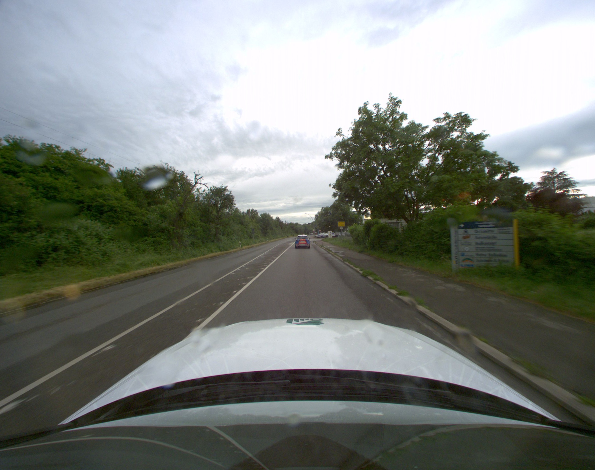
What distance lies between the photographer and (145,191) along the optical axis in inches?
898

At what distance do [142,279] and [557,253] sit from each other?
13.7m

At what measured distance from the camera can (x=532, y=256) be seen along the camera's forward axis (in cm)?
613

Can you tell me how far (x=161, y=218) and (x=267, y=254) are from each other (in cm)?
1199

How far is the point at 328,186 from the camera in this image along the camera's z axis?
15319 millimetres

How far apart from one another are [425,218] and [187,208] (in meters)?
17.7

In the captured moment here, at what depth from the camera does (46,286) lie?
8.07 m

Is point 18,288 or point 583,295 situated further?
point 18,288

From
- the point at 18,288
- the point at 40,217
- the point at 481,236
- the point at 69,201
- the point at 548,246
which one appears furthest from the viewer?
the point at 69,201

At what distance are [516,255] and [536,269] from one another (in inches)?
20.7

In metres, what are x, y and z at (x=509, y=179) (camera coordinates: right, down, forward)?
(29.25, -7.52, 31.37)

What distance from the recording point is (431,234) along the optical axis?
10.2 meters

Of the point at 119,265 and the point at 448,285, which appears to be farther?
the point at 119,265

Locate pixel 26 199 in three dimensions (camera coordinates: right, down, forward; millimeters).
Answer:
(-12276, -1494, 9914)

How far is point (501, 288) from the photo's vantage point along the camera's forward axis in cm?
506

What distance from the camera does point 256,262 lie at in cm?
1303

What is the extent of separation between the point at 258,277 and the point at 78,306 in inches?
191

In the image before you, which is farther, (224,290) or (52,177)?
(52,177)

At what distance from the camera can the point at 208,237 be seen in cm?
2798

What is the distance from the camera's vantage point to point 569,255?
5.14m

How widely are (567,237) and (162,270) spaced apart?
14.8 m

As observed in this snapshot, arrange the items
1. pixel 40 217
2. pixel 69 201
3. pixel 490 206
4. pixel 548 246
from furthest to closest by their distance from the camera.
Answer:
pixel 490 206, pixel 69 201, pixel 40 217, pixel 548 246

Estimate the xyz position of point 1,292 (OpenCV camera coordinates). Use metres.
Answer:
(-9.50, 1.83, 7.05)
